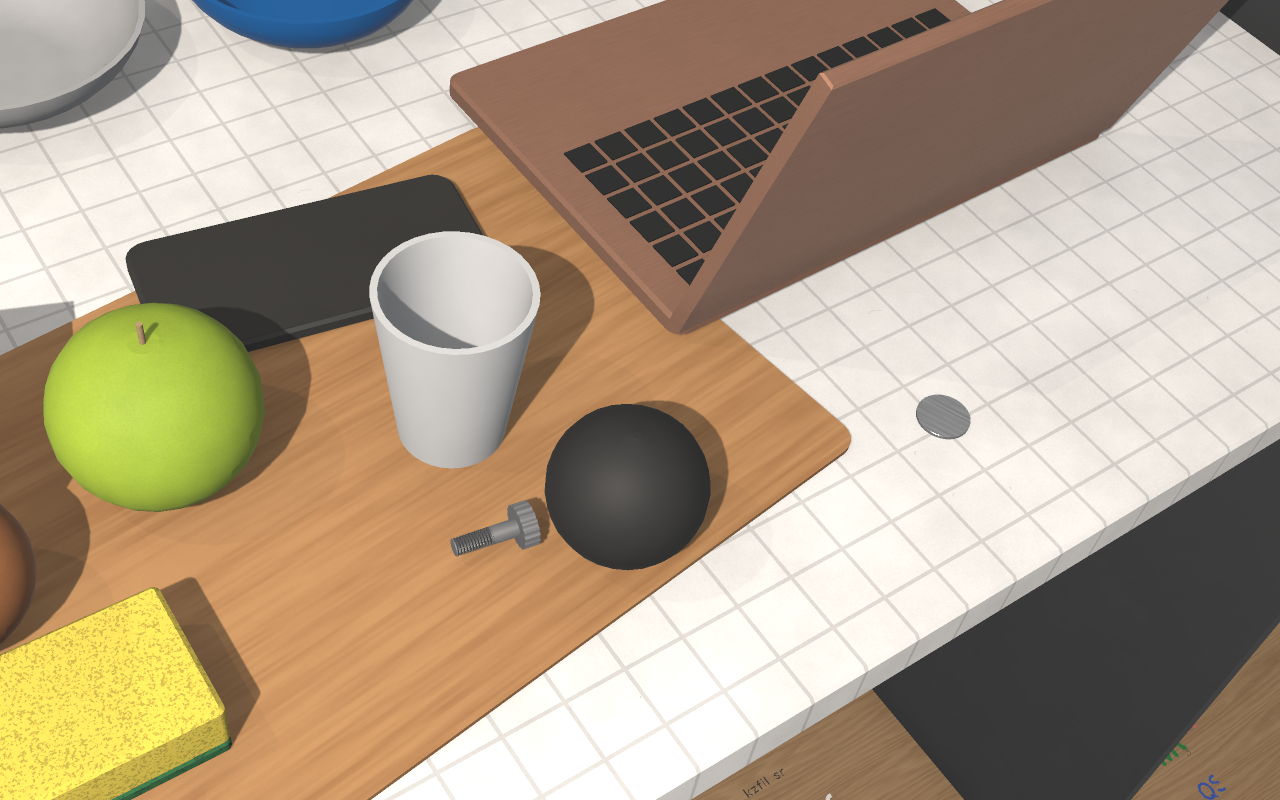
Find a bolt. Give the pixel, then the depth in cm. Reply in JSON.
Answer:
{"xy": [503, 531], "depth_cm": 60.9}

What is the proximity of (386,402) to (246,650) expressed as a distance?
0.13 metres

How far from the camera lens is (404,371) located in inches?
23.25

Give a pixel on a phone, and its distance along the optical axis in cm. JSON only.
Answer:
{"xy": [294, 260], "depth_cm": 69.8}

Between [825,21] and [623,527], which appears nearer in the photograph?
[623,527]

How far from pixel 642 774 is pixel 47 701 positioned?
214 mm

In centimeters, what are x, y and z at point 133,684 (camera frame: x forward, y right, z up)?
(52.9, -17.8, -10.0)

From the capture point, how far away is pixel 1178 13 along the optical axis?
0.71m

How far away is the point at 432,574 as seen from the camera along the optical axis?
0.61 meters

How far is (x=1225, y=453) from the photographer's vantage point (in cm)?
70.4

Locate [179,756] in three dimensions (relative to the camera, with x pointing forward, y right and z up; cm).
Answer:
(53.1, -16.3, -12.6)

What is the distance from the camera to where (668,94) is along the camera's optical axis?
2.627 feet

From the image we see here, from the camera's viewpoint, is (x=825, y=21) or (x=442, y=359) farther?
(x=825, y=21)

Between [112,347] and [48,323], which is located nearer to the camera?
[112,347]

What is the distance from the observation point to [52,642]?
1.759ft

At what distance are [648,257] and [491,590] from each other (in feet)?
0.64

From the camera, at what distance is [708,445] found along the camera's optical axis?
666 mm

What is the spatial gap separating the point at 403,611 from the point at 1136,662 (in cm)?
83.2

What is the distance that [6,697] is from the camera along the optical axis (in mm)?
521
